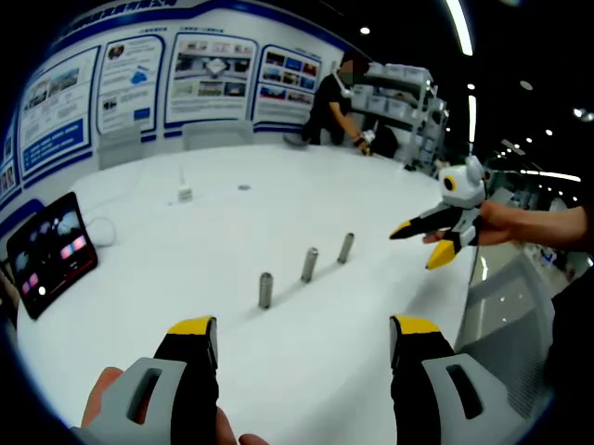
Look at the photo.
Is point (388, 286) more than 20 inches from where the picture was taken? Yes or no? No
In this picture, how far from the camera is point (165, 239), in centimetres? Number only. 29.6
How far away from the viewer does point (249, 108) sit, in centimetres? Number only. 191.6
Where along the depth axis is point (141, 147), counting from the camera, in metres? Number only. 1.350
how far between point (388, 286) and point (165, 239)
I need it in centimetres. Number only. 39.6
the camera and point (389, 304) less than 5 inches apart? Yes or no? No
